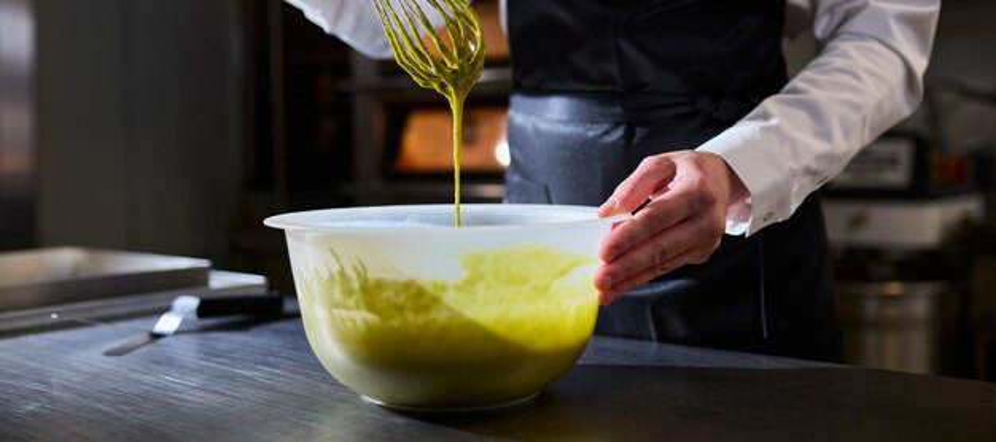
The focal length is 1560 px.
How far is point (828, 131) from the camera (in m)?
1.480
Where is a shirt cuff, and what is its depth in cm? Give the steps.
Position in the image: (753, 178)
Endpoints: (739, 123), (766, 224)
Size in the image = sqrt((766 - 739)^2 + (224 - 123)^2) = 105 px
Actual size ≈ 9.4 cm
Depth = focal length * actual size / size in the image = 1560 * 9.4 / 105 = 139.7 cm
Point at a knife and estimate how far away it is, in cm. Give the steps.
Position in the image: (202, 312)
Endpoints: (104, 352), (279, 293)
Size in the image = sqrt((279 - 104)^2 + (352 - 293)^2) = 185 px
Actual size ≈ 18.1 cm
Depth = focal length * actual size / size in the image = 1560 * 18.1 / 185 = 152.6 cm
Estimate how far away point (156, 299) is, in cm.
161.9
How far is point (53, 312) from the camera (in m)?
1.537
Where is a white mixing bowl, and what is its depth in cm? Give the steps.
Position in the image: (446, 299)
Endpoints: (299, 296), (595, 299)
Size in the image = sqrt((595 - 299)^2 + (299 - 296)^2) = 296 px
Actual size ≈ 21.5 cm
Depth = focal length * actual size / size in the image = 1560 * 21.5 / 296 = 113.3 cm
